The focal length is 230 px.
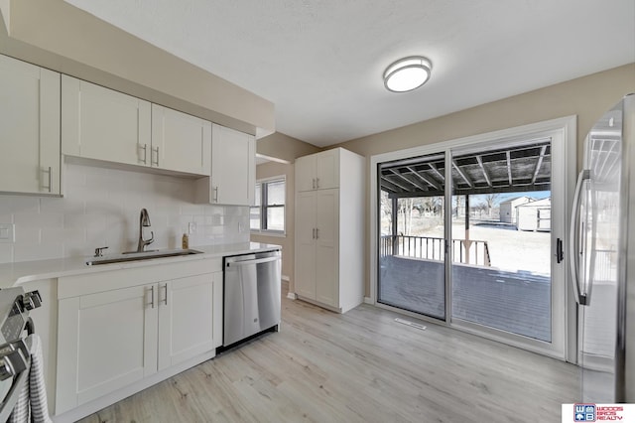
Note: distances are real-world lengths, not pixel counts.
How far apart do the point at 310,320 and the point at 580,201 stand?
8.89 feet

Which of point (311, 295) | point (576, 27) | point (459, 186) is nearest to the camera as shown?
point (576, 27)

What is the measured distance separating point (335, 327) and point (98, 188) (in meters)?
2.70

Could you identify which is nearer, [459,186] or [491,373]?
[491,373]

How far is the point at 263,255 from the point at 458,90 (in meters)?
2.59

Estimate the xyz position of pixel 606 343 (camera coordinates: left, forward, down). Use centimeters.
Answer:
(-132, 106, 60)

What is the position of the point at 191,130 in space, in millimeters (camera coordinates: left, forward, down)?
(1189, 2188, -766)

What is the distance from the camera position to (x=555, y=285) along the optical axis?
7.20 feet

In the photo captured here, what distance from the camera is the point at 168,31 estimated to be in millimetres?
1630

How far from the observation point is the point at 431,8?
1.43 m

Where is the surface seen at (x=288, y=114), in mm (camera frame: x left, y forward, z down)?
(365, 2883, -1208)

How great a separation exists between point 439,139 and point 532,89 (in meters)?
0.90

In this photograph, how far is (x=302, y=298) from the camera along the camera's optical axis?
359 cm

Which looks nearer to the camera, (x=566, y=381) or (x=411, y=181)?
(x=566, y=381)

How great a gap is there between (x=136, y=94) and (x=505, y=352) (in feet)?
13.2

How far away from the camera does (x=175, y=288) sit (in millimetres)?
1845

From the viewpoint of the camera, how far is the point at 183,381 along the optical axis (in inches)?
71.7

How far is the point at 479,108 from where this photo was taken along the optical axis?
2590 millimetres

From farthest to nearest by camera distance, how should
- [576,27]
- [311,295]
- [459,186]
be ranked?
1. [311,295]
2. [459,186]
3. [576,27]

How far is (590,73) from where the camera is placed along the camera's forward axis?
201 centimetres

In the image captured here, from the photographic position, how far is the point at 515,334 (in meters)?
2.38

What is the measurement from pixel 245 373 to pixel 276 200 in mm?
3519
